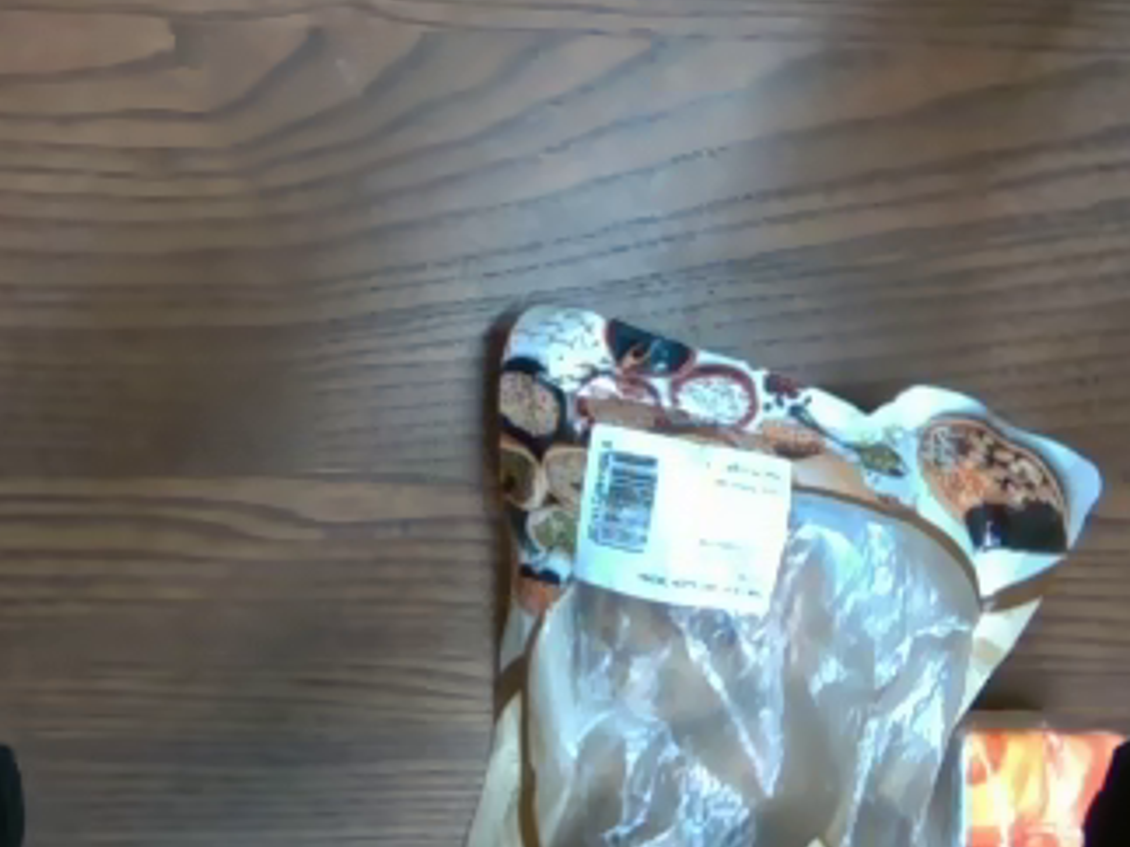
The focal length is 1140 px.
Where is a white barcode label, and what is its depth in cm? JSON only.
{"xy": [683, 512], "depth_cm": 27.1}
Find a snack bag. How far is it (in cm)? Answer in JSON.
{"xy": [774, 540], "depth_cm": 27.1}
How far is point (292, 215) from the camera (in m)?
0.305
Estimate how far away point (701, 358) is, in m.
0.278
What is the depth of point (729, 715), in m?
0.280
